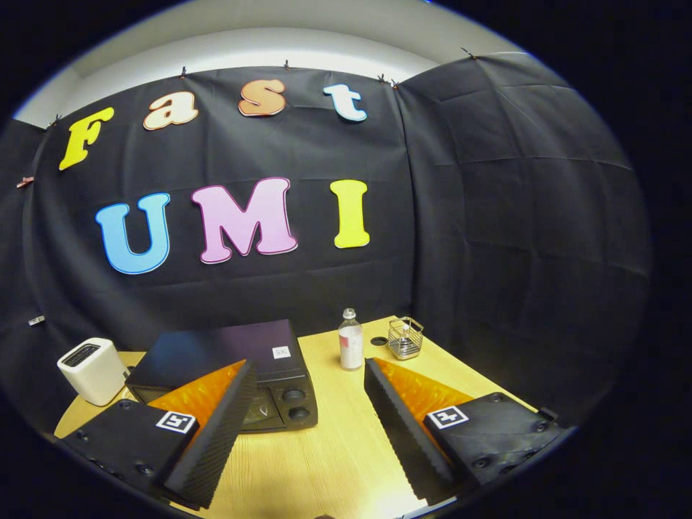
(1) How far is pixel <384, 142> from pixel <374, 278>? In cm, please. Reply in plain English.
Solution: Approximately 76.8 cm.
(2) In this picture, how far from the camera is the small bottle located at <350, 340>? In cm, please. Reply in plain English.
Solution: Around 58.6 cm.
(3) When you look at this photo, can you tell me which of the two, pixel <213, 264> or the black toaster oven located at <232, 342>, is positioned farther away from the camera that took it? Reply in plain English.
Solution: It would be pixel <213, 264>.
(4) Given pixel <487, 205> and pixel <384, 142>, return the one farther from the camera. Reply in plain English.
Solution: Looks like pixel <384, 142>.
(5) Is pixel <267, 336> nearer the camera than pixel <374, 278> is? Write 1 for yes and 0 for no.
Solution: 1
